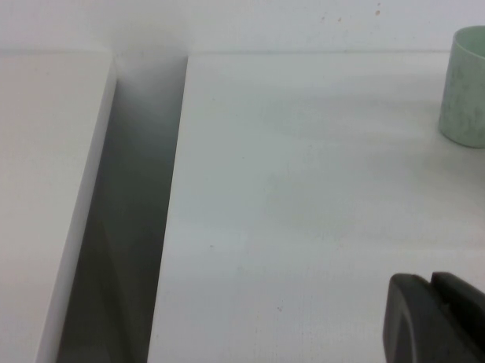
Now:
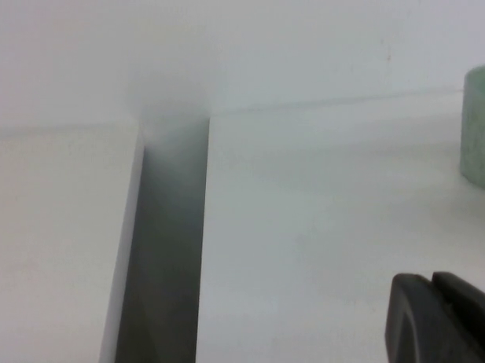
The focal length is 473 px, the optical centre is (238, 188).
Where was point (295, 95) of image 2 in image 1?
[280, 37]
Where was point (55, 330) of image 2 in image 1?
[12, 256]
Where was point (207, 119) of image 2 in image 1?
[185, 57]
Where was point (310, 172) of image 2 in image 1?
[288, 117]
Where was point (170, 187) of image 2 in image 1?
[141, 124]
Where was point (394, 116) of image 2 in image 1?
[378, 68]
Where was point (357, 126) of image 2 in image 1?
[339, 74]
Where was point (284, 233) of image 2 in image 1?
[257, 176]
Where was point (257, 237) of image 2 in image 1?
[229, 178]
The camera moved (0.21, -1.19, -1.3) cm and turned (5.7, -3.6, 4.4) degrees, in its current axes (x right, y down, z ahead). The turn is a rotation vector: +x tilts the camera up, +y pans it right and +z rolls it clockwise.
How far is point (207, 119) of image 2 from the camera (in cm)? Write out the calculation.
Same point in image 1: (185, 57)
Lens distortion: small
Corrected for the turn = (185, 57) rotated by (-5.7, 3.6, -4.4) degrees = (208, 110)
Parallax in y = 110 - 119 = -9 px, too small to triangulate
Depth ≈ 62.4 cm
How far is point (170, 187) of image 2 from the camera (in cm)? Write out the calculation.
Same point in image 1: (141, 124)
Lens distortion: small
Corrected for the turn = (141, 124) rotated by (-5.7, 3.6, -4.4) degrees = (169, 178)
Parallax in y = 178 - 187 = -9 px, too small to triangulate
Depth ≈ 68.6 cm
